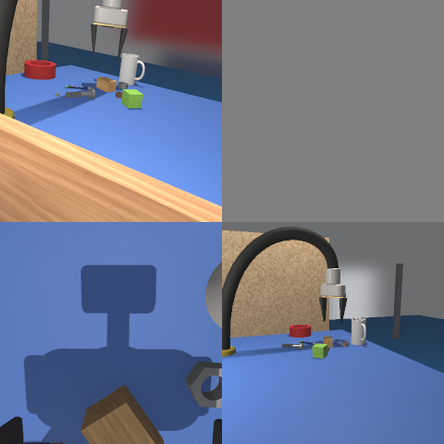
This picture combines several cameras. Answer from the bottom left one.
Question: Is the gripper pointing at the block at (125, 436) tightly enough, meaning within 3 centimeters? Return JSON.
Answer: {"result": false}

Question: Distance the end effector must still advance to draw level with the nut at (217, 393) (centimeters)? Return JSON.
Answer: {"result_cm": 8.8}

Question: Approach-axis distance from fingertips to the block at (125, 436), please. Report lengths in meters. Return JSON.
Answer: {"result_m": 0.062}

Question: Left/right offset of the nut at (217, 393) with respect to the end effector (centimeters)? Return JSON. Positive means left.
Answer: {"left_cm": -8.1}

